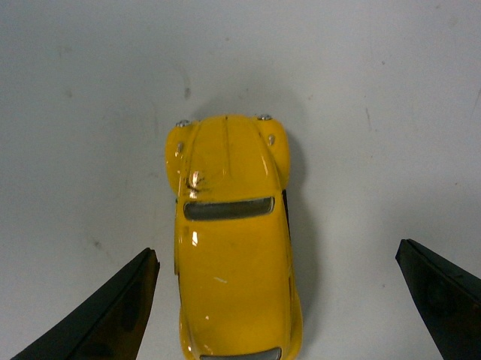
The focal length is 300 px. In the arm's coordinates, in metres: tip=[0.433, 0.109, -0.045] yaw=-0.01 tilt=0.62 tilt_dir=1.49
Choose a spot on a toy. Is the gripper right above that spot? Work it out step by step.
Toy: pixel (228, 160)
Spot straight below the gripper: (264, 250)
Offset right in the picture ≈ -0.012 m
Offset up in the picture ≈ 0.030 m
Picture right, in the arm's axes = (cos(yaw), sin(yaw)) = (cos(-0.01), sin(-0.01)) = (1.000, -0.010)
Picture up, in the arm's axes = (-sin(yaw), cos(yaw)) = (0.010, 1.000)
Move = offset right × picture right + offset up × picture up = -0.012 × (1.000, -0.010) + 0.030 × (0.010, 1.000) = (-0.012, 0.030) m
Goal = tip + move = (0.433, 0.109) + (-0.012, 0.030) = (0.421, 0.139) m
Distance to move = √((-0.012)² + 0.030²) = 0.032 m
Lined up (within 0.02 m)? 0.032 ≥ 0.02, so no
